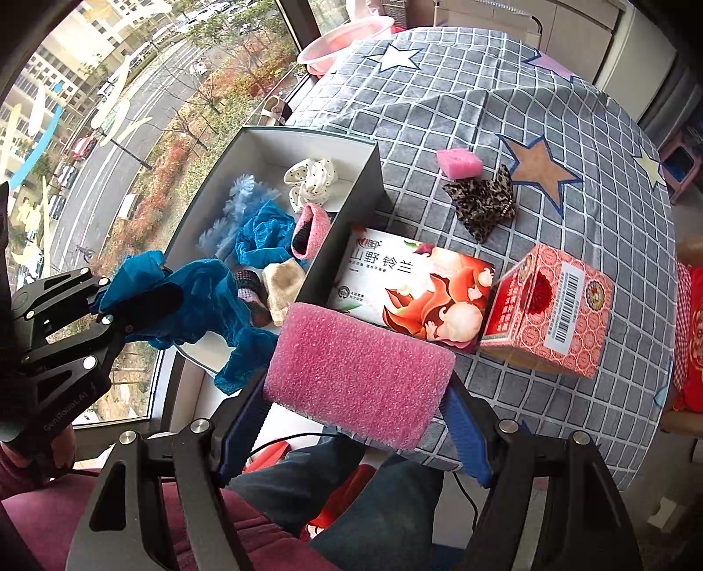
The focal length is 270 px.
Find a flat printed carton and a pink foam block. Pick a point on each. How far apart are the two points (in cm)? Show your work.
Flat printed carton: pixel (413, 286), depth ≈ 24.8 cm
Pink foam block: pixel (358, 369), depth ≈ 9.8 cm
Gap across the image ≈ 6.6 cm
Depth gap = 24.8 − 9.8 = 15.0 cm
Total distance = √(gap across the image² + depth gap²) = √(6.6² + 15.0²) = 16.4 cm
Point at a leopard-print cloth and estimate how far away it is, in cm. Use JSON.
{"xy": [483, 204], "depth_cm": 29.6}
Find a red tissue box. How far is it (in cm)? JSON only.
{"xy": [554, 308], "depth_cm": 14.4}
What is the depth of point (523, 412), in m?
0.255
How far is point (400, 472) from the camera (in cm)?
35.5
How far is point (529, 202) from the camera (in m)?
0.302
